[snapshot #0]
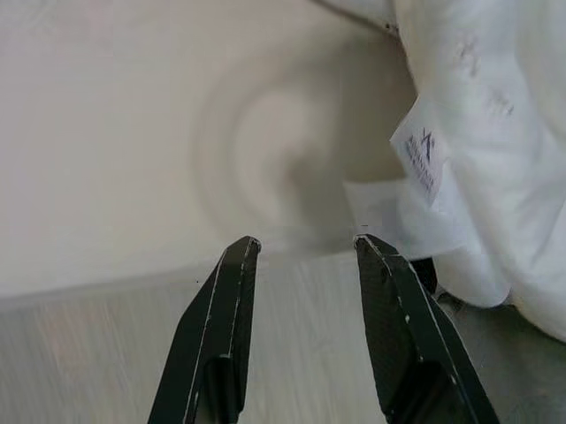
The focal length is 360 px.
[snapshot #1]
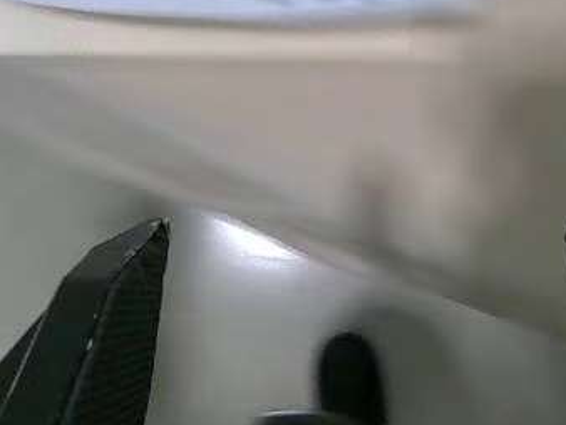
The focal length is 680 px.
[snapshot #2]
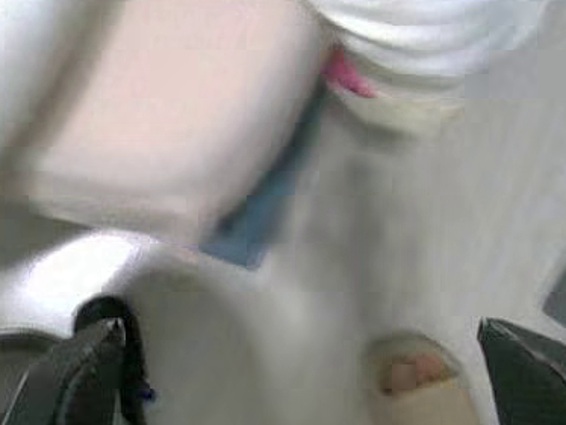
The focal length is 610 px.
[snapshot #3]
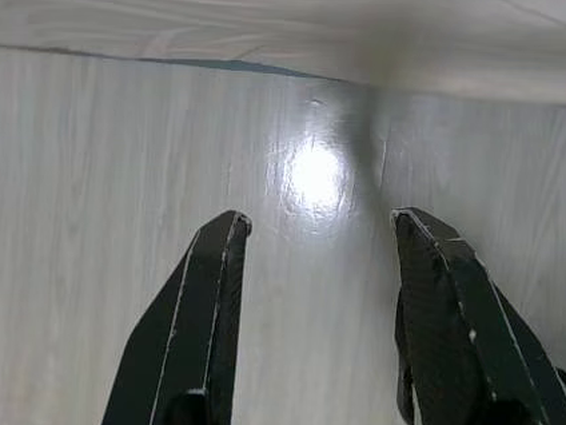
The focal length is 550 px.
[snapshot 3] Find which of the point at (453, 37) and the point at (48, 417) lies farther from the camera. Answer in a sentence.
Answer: The point at (48, 417) is the more distant one.
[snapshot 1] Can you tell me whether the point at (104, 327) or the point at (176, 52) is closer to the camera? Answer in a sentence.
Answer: I'd say the point at (104, 327).
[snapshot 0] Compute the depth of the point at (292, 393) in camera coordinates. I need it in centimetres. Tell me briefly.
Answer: Roughly 76.6 cm.
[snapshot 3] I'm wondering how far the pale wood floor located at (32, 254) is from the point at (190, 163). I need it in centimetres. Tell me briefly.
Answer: Close to 25.3 cm.
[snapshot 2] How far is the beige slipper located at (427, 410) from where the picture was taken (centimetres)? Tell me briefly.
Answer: Around 70.8 cm.
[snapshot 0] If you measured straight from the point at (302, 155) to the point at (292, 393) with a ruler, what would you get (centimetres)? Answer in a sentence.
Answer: I'd say 65.3 cm.
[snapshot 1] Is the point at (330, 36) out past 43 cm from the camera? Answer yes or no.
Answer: no
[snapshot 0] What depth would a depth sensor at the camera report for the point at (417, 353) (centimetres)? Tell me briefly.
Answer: About 6.5 cm.
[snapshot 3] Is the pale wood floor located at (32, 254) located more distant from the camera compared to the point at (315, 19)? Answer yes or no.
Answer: yes
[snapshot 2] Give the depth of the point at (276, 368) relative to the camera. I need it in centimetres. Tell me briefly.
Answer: Maybe 71.0 cm.
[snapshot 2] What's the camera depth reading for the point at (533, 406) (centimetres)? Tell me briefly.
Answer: Roughly 9.5 cm.
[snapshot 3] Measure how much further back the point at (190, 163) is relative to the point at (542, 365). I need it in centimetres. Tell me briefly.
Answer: 63.5 cm.
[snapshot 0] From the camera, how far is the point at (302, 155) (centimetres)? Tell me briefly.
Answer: Close to 27.0 cm.
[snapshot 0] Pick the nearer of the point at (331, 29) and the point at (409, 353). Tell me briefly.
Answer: Should be the point at (409, 353).
